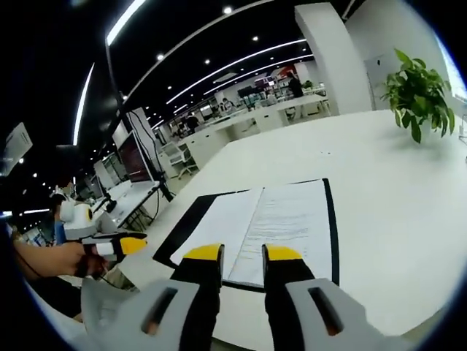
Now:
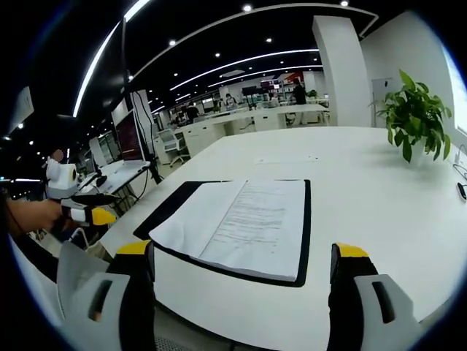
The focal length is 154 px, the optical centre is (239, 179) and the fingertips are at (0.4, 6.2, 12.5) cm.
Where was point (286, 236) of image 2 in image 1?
[315, 244]
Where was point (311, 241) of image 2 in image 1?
[340, 246]
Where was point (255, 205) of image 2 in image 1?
[277, 214]
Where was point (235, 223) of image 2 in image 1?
[260, 237]
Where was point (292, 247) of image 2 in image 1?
[323, 255]
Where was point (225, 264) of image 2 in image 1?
[256, 282]
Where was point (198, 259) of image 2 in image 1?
[228, 280]
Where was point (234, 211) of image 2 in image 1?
[257, 224]
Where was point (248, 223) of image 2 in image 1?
[273, 235]
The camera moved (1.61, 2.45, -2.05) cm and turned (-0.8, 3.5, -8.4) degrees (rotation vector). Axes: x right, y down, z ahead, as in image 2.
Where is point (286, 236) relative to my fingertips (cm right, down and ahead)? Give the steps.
In image 1: (315, 244)
Lens distortion: too large to triangulate
Estimated depth: about 27.1 cm
Right of the camera: about 9.0 cm
Down from the camera: about 11.0 cm
From the fingertips = (right, down, depth) - fingertips = (9.0, 11.0, 27.1) - (0.4, 6.2, 12.5) = (8.6, 4.8, 14.6) cm
Would the fingertips close on that exact spot? no
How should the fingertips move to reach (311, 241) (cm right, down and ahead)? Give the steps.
In image 1: (340, 246)
Lens distortion: too large to triangulate
Estimated depth: about 25.4 cm
Right of the camera: about 13.8 cm
Down from the camera: about 11.9 cm
From the fingertips = (right, down, depth) - fingertips = (13.8, 11.9, 25.4) - (0.4, 6.2, 12.5) = (13.4, 5.7, 12.9) cm
Would the fingertips close on that exact spot? no
